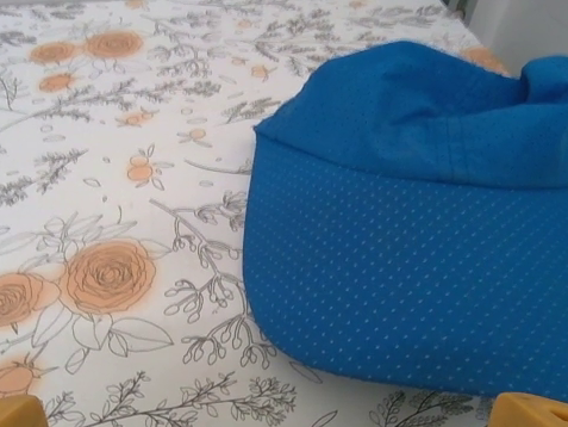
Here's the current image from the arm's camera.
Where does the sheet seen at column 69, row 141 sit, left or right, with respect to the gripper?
That's left.
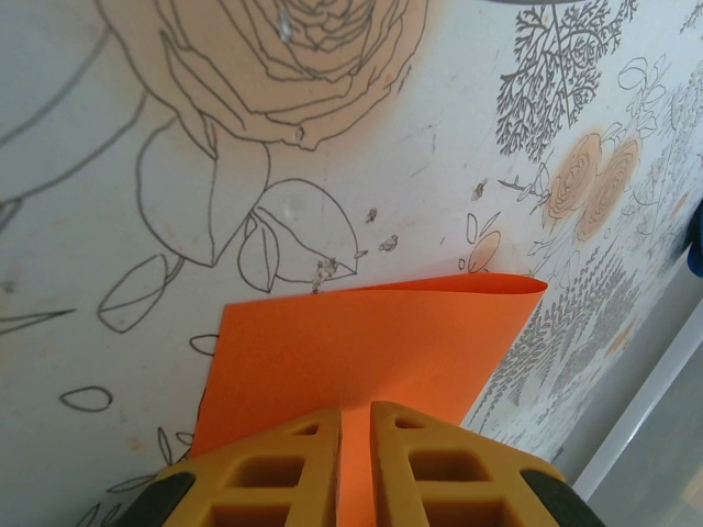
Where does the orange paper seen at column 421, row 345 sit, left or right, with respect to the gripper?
That's right.
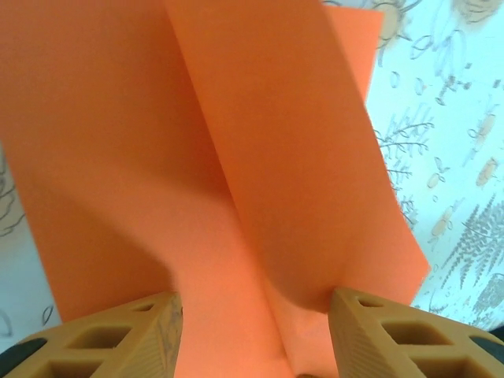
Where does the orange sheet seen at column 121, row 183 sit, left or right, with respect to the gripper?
That's left.
